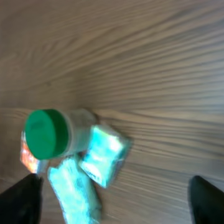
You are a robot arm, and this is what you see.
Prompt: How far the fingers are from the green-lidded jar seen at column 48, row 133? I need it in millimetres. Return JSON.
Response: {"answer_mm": 175}

